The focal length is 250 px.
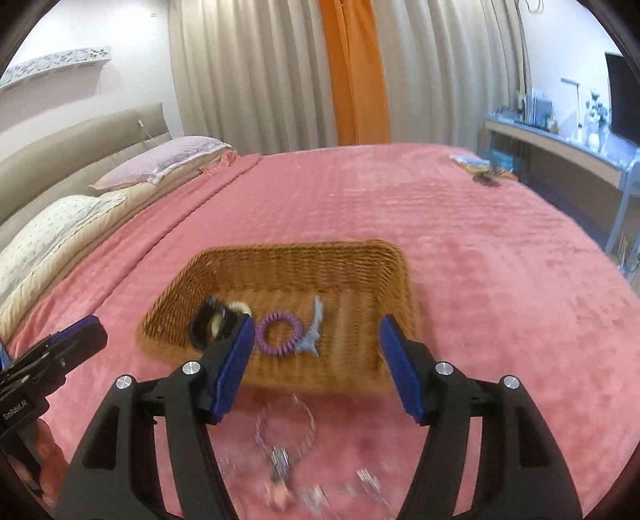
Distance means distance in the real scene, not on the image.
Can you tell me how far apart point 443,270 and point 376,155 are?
806 millimetres

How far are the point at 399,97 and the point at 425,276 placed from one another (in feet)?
5.962

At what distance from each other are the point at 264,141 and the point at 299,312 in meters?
1.930

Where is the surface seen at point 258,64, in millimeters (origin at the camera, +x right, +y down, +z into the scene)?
(-481, -1545, 1452)

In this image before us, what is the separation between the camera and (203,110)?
5.662 feet

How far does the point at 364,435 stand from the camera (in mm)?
167

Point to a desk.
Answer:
(560, 147)

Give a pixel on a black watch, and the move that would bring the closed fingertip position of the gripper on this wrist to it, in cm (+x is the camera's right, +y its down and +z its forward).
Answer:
(206, 320), offset (-12.7, 3.1, 12.0)

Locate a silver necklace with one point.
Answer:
(284, 432)

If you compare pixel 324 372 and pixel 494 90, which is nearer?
pixel 324 372

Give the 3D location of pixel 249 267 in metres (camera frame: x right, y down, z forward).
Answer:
(-0.096, 0.010, 0.334)

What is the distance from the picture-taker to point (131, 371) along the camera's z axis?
0.759ft

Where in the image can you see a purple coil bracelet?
(280, 332)

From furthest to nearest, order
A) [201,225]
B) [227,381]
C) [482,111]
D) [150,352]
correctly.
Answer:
[482,111]
[201,225]
[150,352]
[227,381]

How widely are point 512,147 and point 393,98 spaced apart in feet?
3.683

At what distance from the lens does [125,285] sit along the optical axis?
15.84 inches

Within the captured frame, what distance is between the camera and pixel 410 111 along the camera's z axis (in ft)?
5.159

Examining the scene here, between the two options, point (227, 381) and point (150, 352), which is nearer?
point (227, 381)

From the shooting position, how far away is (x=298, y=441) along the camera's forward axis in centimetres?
16.9

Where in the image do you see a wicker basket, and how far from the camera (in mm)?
[372,251], 291 mm

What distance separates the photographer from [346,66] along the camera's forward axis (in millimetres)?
1409

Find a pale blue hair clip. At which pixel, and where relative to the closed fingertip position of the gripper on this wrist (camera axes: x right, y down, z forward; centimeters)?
(314, 328), offset (-0.6, 3.4, 11.7)

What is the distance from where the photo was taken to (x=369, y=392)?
0.489ft
